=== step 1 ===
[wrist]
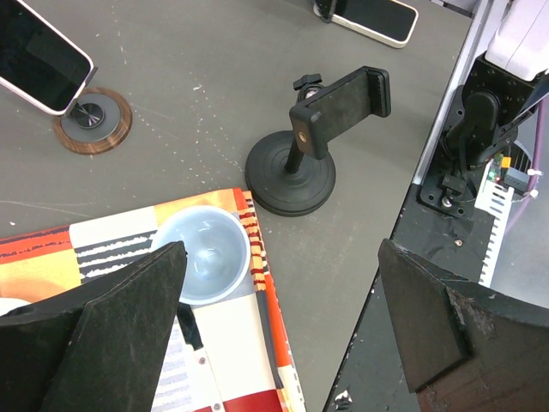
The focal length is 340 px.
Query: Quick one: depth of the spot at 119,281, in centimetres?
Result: Roughly 9.7 cm.
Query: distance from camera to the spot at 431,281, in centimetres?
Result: Roughly 9.5 cm.
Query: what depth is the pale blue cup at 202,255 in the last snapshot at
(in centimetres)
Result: Roughly 36.1 cm.
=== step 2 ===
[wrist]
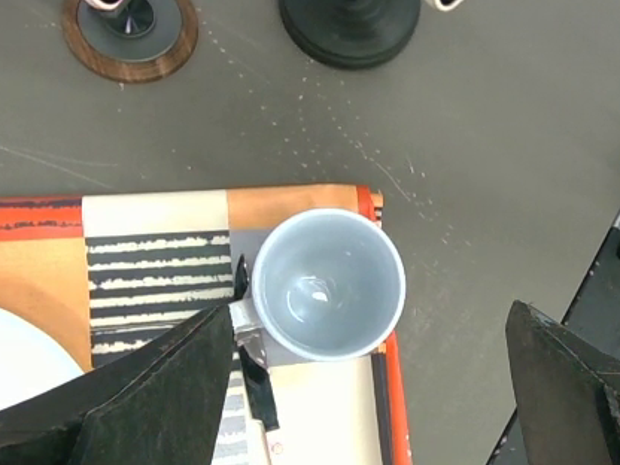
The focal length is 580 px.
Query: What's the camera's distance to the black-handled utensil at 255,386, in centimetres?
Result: Roughly 39.1 cm.
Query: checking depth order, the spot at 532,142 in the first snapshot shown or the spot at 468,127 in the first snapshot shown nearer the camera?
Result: The spot at 468,127 in the first snapshot shown.
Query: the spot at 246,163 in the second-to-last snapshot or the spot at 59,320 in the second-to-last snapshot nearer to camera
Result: The spot at 59,320 in the second-to-last snapshot.
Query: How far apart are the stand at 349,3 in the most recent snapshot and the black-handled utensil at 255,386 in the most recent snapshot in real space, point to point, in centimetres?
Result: Roughly 29.9 cm.
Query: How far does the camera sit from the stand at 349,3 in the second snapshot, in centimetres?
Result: Roughly 46.1 cm.
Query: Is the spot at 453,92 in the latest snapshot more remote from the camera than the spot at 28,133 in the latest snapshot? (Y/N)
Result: Y.
